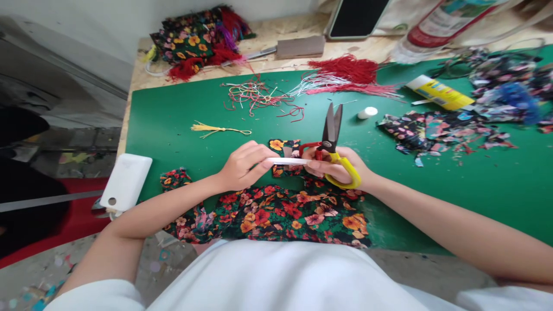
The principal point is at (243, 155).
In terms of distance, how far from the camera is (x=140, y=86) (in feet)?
1.16

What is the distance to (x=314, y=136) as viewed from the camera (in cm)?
26.1

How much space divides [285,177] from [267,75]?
284mm

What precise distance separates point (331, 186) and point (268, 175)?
10.8cm

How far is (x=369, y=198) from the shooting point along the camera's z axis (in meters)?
0.23

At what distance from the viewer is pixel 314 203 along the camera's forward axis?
23.7 cm

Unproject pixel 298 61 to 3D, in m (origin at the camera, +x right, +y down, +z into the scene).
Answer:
(0.116, -0.262, 0.289)

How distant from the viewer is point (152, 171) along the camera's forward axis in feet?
1.02

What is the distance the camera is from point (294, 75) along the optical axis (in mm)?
281

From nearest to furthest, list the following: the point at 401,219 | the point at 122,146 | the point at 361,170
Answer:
1. the point at 361,170
2. the point at 401,219
3. the point at 122,146

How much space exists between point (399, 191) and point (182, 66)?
50.4cm

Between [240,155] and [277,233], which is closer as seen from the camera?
[240,155]

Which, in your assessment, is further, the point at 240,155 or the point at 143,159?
the point at 143,159

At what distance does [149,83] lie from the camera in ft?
1.15

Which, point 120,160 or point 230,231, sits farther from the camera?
point 120,160

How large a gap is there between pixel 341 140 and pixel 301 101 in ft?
0.41

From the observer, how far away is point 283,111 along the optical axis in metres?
0.28

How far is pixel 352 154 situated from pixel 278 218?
0.591 feet

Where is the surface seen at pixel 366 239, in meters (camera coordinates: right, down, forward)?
(0.196, 0.180, 0.220)

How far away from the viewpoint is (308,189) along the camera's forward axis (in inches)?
9.43

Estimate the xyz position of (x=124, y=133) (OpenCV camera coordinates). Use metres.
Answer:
(-0.293, -0.070, 0.339)

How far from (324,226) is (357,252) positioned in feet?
0.24

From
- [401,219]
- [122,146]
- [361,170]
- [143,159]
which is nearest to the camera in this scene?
[361,170]
